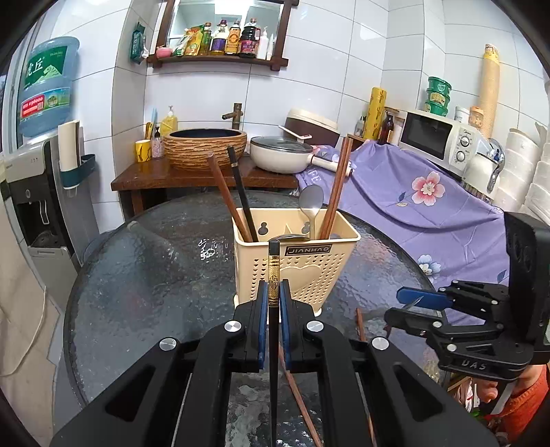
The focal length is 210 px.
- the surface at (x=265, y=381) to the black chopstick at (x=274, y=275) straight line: 19cm
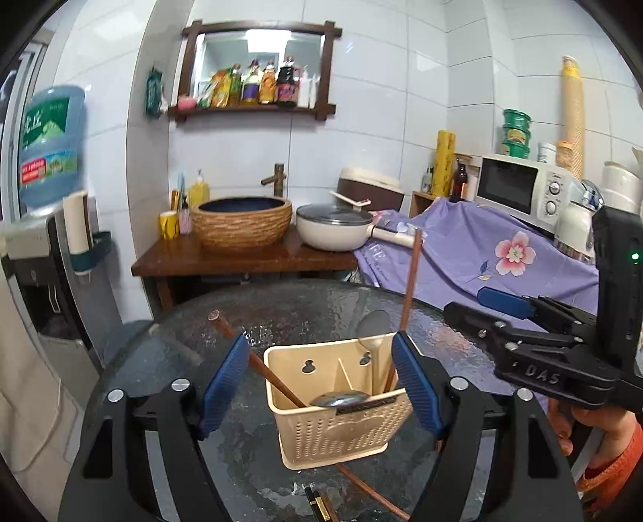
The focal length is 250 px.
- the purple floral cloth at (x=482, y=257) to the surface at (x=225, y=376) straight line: 94cm
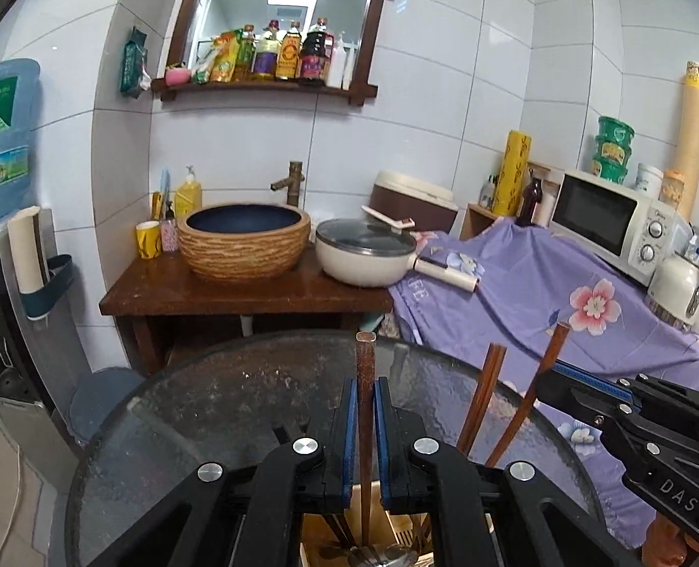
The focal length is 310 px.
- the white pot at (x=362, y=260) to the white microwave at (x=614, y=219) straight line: 78cm
